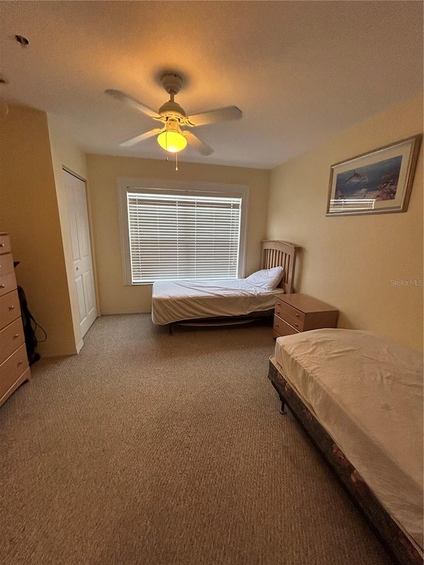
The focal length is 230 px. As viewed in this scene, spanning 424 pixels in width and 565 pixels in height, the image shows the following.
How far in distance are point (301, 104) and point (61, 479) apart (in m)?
3.26

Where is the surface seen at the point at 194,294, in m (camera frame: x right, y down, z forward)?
(-0.25, 0.17, 3.21)

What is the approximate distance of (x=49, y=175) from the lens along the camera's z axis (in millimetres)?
2246

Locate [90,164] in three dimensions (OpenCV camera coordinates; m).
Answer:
(-1.82, -1.76, 3.37)

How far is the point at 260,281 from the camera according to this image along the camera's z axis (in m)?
3.68

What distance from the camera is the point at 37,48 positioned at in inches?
53.7

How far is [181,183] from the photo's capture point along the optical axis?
3732 millimetres

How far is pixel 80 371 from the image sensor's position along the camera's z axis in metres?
2.39

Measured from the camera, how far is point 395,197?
193 centimetres

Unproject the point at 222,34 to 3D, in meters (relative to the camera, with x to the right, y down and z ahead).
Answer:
(0.06, -1.37, 1.25)

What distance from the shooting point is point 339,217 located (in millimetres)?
2549

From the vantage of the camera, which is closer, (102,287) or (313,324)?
(313,324)

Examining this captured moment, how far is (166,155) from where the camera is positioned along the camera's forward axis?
3322 millimetres

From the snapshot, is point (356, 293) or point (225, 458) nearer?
point (225, 458)

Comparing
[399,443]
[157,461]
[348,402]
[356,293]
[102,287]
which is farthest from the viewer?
[102,287]

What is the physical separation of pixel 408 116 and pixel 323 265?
151 centimetres

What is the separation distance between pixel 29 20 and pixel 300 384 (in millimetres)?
2672

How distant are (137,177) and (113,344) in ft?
8.41

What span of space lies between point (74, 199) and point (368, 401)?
359 centimetres

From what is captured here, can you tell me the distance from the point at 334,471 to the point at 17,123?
3.71m

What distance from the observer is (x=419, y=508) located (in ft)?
2.94

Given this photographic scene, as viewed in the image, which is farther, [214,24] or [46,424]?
[46,424]

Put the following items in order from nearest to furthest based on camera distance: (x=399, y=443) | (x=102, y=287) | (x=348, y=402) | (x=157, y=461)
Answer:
(x=399, y=443) < (x=348, y=402) < (x=157, y=461) < (x=102, y=287)
